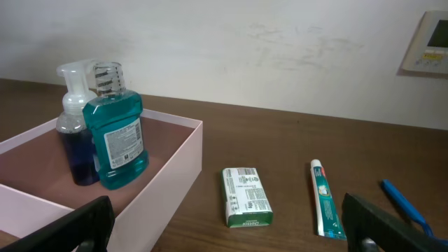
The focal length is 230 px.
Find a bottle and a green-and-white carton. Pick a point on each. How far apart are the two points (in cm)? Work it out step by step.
Bottle: at (113, 111), depth ≈ 27.9 cm
Green-and-white carton: at (248, 207), depth ≈ 28.1 cm
Gap across the image ≈ 20.5 cm
Depth gap = 28.1 − 27.9 = 0.2 cm
Straight-line distance = √(gap across the image² + depth gap²) = √(20.5² + 0.2²) = 20.5 cm
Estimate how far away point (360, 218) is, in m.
0.082
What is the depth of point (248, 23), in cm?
53.6
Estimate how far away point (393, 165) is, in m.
0.427
